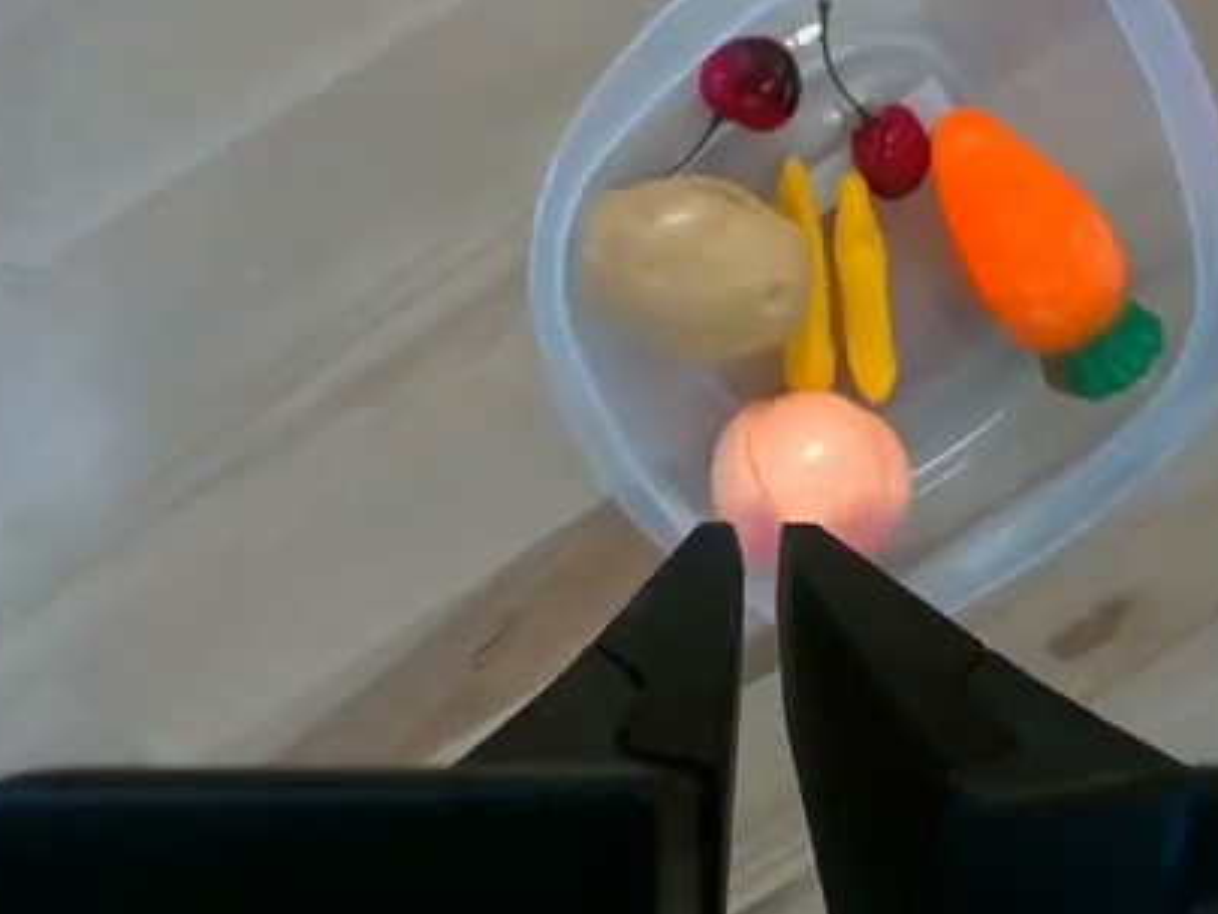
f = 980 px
Turn the image upside down: which of the round pinkish-orange fruit located at (x=809, y=466) or the smooth orange carrot would now appear higher? The round pinkish-orange fruit.
If the smooth orange carrot were pushed to the left in the image, would it end up nearer the photo's centre? Yes.
To bring the smooth orange carrot horizontally closer to the round pinkish-orange fruit located at (x=809, y=466), is moving it leftward in the image the wrong way? No.
Of the two sideways gaps around the round pinkish-orange fruit located at (x=809, y=466), is the gap to the left border the larger one? Yes.
